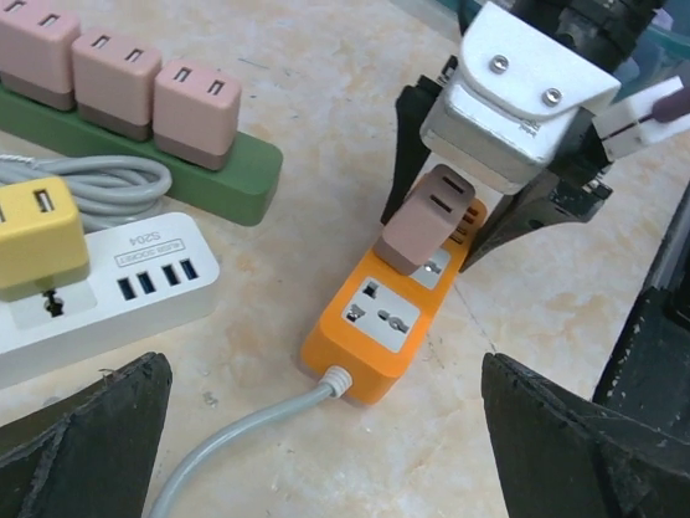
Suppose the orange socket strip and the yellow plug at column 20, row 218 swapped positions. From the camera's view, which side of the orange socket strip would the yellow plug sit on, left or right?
right
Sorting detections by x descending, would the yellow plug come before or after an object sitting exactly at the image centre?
after
